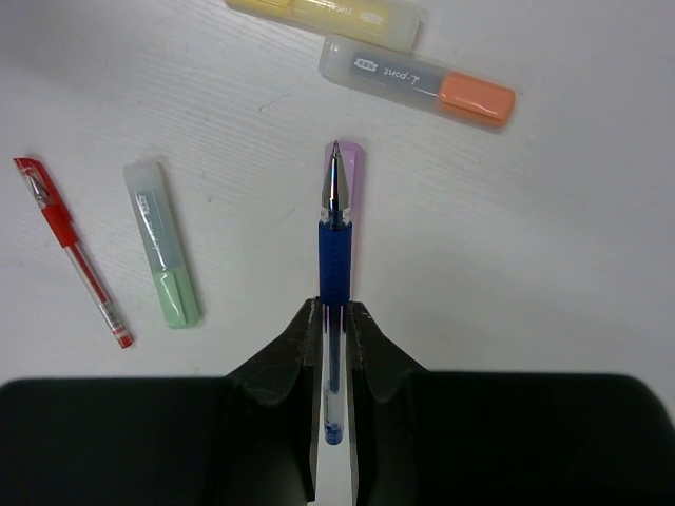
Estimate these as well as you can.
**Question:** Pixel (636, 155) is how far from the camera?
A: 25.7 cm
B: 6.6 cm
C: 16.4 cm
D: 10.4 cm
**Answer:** A

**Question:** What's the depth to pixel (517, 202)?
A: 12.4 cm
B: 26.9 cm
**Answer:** B

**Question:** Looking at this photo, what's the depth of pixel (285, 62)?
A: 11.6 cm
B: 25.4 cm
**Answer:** B

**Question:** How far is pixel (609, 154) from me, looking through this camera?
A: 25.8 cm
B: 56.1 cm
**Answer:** A

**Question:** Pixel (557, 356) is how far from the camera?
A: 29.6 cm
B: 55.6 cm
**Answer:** A

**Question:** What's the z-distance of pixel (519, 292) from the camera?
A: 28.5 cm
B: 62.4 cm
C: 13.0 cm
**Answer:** A

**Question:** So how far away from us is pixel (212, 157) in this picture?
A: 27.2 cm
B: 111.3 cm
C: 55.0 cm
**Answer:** A

